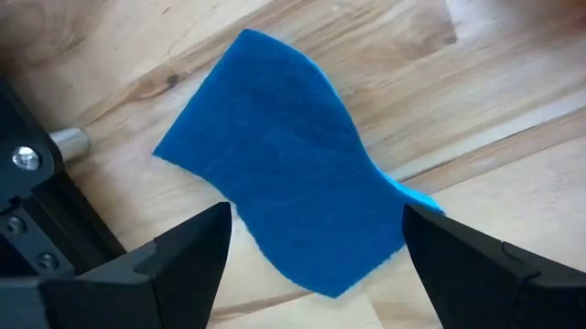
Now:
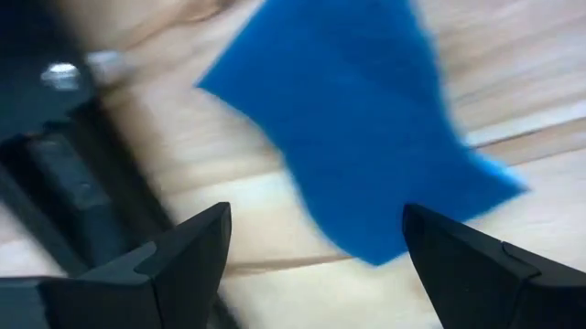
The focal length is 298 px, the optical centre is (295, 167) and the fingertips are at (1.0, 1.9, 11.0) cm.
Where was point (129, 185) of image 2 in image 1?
[94, 248]
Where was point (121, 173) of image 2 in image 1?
[85, 238]
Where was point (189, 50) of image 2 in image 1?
[145, 121]
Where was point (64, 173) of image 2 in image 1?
[26, 245]
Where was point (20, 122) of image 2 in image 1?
out of view
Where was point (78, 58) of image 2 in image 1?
[41, 139]
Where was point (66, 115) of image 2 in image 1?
[30, 191]
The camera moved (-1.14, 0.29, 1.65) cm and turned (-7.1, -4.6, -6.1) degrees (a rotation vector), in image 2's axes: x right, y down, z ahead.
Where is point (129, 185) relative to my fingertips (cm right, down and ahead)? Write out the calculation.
Same point in image 1: (94, 248)
Lens distortion: small
Corrected for the turn = (94, 248) rotated by (7.1, 4.6, 6.1) degrees = (126, 188)
Disparity in x = 126 − 129 = -3 px, too small to triangulate
Depth ≈ 13.9 cm
Right of the camera = (x − centre x) × depth / focal length = (129 − 295) × 13.9 / 298 = -7.7 cm
Down from the camera = (y − centre y) × depth / focal length = (185 − 167) × 13.9 / 298 = 0.8 cm
From the fingertips = (right, down, depth) − fingertips = (-7.7, 0.8, 13.9) − (1.0, 1.9, 11.0) = (-8.7, -1.1, 2.9) cm
If I closed now, would that point be between the fingertips? no
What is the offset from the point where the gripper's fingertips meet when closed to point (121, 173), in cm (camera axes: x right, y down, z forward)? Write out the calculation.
Same point in image 1: (85, 238)
Lens distortion: small
Corrected for the turn = (85, 238) rotated by (7.1, 4.6, 6.1) degrees = (118, 178)
Disparity in y = 178 − 173 = 5 px, too small to triangulate
Depth ≈ 13.7 cm
Right of the camera = (x − centre x) × depth / focal length = (121 − 295) × 13.7 / 298 = -8.0 cm
Down from the camera = (y − centre y) × depth / focal length = (173 − 167) × 13.7 / 298 = 0.3 cm
From the fingertips = (right, down, depth) − fingertips = (-8.0, 0.3, 13.7) − (1.0, 1.9, 11.0) = (-9.0, -1.6, 2.7) cm
If I closed now, would that point be between the fingertips? no
